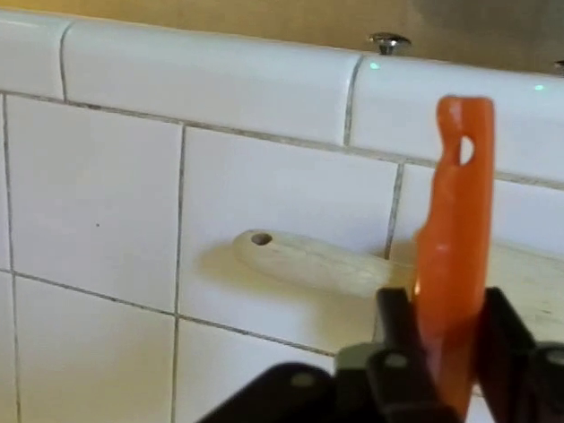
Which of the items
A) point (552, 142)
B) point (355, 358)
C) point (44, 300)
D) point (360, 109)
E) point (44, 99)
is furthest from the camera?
point (44, 300)

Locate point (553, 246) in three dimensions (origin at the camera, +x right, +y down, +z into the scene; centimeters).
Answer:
(11.8, 1.5, 27.7)

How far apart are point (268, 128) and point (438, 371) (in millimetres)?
187

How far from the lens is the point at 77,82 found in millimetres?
356

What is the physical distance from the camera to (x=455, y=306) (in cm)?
15.2

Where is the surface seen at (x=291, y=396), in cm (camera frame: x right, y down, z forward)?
(0.2, 3.2, 11.2)

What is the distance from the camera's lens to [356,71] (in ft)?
0.98

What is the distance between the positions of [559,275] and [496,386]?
10.8 cm

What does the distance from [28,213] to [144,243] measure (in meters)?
0.08

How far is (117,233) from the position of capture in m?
0.37

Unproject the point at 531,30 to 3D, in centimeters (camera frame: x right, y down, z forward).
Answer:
(44.9, -32.6, 117.8)

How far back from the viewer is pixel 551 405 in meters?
0.11

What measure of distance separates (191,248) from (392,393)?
246 millimetres

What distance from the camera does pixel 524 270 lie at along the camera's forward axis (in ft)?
0.78

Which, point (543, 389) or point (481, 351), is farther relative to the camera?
point (481, 351)

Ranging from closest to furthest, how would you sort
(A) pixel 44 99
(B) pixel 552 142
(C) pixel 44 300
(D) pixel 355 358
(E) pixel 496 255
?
(D) pixel 355 358
(E) pixel 496 255
(B) pixel 552 142
(A) pixel 44 99
(C) pixel 44 300

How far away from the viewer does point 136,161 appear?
0.35 meters

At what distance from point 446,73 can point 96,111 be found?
0.598 ft

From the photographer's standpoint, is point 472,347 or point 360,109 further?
point 360,109

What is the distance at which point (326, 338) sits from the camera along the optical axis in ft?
1.08

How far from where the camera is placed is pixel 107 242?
371 mm

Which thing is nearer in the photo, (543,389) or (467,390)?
(543,389)

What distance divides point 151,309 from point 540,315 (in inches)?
8.55
